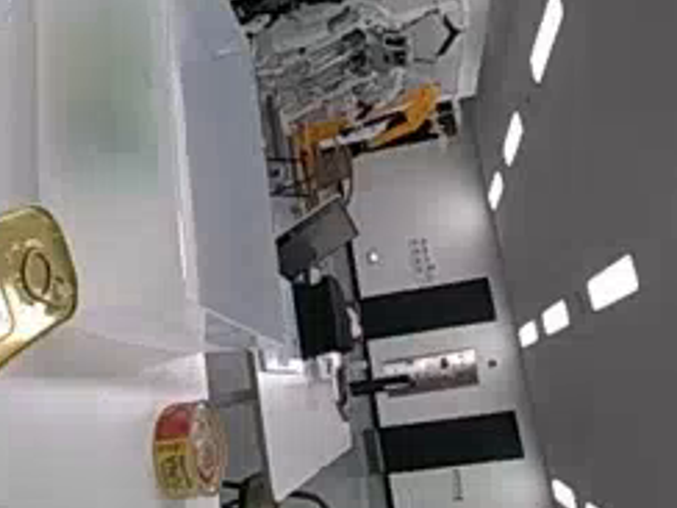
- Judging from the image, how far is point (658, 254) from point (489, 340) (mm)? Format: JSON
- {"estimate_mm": 2425}
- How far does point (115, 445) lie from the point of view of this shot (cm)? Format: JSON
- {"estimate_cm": 40.2}
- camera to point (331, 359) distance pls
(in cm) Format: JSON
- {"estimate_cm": 190.4}
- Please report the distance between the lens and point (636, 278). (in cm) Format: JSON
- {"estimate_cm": 411.4}
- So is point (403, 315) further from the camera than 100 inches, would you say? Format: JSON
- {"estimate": true}
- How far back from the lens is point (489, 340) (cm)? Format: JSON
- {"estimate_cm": 605.3}
